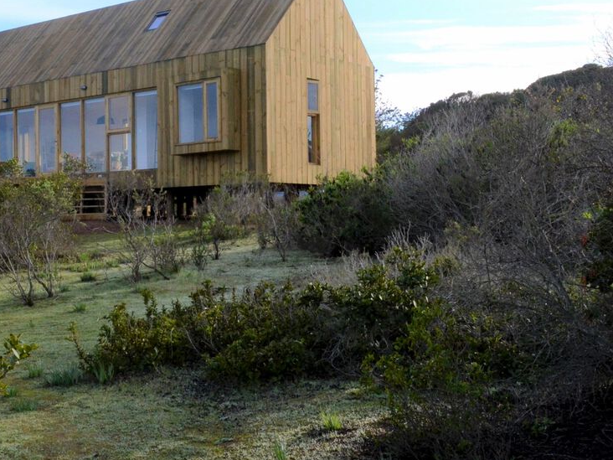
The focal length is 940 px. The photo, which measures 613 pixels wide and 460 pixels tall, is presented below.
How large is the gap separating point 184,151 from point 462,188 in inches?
398

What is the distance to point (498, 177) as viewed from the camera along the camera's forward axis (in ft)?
31.6

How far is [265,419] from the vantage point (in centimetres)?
558

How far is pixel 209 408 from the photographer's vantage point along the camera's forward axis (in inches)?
234

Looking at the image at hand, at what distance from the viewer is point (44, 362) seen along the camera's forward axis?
7.18 metres

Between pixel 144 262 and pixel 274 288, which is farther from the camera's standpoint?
pixel 144 262

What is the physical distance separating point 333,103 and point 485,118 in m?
7.21

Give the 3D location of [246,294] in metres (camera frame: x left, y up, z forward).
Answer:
(0.48, -0.51, 7.53)

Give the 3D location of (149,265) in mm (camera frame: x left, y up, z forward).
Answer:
(1926, -433, 11474)

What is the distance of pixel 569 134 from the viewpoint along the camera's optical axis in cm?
942

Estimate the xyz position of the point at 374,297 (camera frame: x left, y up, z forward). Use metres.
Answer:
(-0.47, -0.47, 6.72)

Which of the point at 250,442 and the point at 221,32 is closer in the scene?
the point at 250,442

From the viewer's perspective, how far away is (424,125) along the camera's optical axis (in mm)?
28521

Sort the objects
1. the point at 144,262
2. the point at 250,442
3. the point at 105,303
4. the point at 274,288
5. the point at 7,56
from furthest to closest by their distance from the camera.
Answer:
the point at 7,56 > the point at 144,262 > the point at 105,303 > the point at 274,288 > the point at 250,442

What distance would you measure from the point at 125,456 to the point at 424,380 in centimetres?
165

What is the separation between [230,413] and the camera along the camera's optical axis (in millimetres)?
5807

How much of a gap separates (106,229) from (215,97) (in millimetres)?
3652

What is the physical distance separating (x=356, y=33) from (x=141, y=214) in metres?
9.72

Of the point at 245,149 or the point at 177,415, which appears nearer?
the point at 177,415

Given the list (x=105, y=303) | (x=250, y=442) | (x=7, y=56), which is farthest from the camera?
(x=7, y=56)

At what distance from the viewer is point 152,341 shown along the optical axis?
22.7 ft

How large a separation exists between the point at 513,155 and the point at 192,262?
4015 millimetres

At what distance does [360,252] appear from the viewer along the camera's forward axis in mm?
11239
